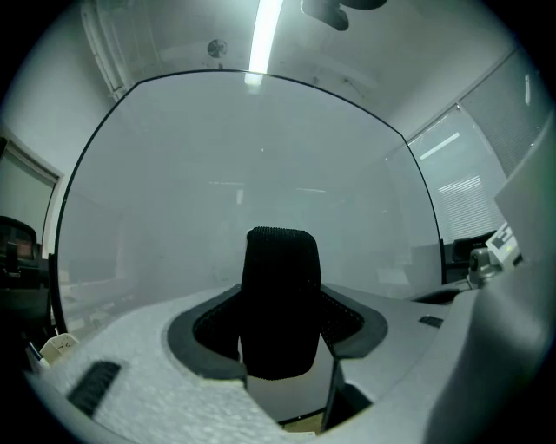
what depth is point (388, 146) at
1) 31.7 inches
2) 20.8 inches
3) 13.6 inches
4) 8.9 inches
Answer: 3) 13.6 inches
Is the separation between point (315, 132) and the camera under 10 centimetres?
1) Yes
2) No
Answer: 2) No
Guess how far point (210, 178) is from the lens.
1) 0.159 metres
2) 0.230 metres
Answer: 1) 0.159 metres
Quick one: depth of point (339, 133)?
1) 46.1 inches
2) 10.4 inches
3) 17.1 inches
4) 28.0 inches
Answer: 2) 10.4 inches
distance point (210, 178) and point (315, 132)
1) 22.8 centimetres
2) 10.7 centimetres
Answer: 1) 22.8 centimetres
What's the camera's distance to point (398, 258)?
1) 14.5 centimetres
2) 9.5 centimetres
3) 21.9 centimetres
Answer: 3) 21.9 centimetres
